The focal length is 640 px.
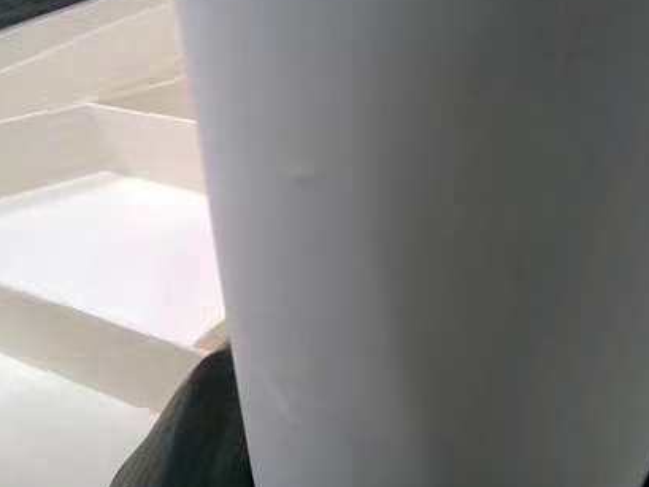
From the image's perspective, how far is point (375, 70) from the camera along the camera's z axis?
0.142ft

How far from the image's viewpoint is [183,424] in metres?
0.064

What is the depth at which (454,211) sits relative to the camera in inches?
1.82

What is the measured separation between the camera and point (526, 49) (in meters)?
0.041

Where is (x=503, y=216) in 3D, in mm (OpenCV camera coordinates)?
(13, -2, 46)

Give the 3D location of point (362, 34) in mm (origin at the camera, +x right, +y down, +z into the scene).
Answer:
(3, -14, 43)

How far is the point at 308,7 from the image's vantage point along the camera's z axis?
0.142ft

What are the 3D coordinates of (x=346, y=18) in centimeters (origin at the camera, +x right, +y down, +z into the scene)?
(0.2, -1.5, 4.3)

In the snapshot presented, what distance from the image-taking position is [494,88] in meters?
0.042

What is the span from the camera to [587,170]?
4.4 centimetres

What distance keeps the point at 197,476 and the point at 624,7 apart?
0.051 m

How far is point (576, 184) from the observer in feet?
0.147

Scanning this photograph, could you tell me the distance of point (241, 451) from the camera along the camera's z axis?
6.2 cm
